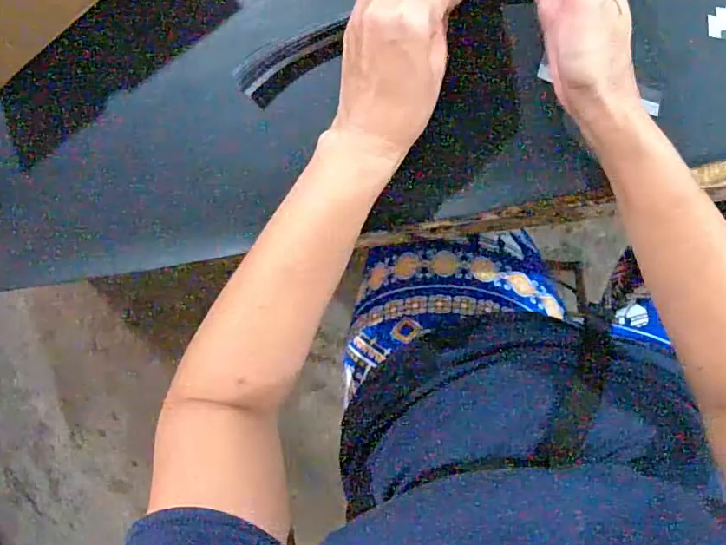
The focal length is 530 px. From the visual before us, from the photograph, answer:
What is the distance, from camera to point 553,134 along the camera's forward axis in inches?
12.62

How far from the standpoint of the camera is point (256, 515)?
0.251 metres

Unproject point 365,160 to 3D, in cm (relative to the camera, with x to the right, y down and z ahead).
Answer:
(0.1, -6.4, 30.0)

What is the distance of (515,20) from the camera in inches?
12.22

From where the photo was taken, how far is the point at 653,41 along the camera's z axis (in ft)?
0.954

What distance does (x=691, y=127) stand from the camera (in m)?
0.293

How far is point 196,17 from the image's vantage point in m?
0.364

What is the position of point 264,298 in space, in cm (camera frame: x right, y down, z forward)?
(-5.9, 1.6, 31.4)

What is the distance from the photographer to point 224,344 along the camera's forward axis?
319mm

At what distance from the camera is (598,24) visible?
22.2 centimetres

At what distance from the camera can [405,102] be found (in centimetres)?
29.0
